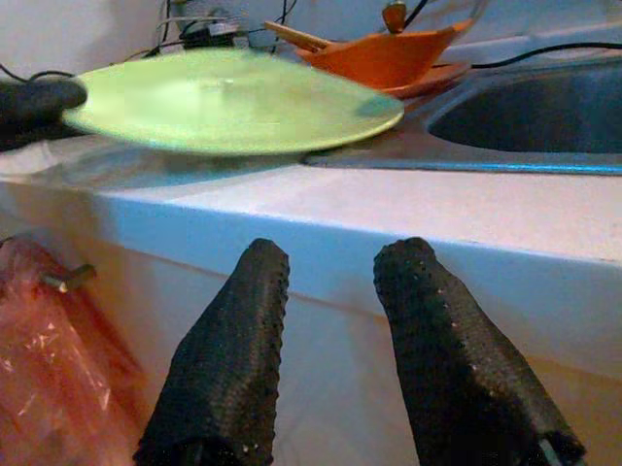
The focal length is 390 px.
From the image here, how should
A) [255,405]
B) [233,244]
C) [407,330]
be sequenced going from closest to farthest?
[255,405] → [407,330] → [233,244]

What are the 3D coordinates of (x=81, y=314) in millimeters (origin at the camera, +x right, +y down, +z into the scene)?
(-212, 82, 362)

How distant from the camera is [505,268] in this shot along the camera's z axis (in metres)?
0.116

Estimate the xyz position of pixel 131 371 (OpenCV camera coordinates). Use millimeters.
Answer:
(-177, 144, 387)

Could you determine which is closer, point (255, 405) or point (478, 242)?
point (255, 405)

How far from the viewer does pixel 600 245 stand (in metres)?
0.109

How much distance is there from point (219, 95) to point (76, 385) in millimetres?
283

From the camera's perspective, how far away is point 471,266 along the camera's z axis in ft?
0.398

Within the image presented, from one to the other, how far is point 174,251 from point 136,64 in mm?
171

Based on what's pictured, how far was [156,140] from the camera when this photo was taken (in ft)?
0.711

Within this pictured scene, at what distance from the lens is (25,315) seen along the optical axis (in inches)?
13.36

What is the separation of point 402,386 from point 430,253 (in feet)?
0.105

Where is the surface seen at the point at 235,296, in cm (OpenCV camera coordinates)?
(-1.4, 1.3, 7.5)

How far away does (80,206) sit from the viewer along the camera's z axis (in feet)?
0.870

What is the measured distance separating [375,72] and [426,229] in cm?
32.7

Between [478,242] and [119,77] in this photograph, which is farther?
[119,77]

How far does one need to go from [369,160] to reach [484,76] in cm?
36.4

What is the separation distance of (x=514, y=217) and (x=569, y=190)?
31 mm

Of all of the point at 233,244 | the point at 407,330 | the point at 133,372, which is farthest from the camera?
the point at 133,372

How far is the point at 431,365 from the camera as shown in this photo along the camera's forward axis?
71 millimetres

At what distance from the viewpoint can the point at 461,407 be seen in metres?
0.063

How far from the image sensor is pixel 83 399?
13.69 inches

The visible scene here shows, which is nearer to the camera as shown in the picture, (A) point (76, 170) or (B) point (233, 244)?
(B) point (233, 244)
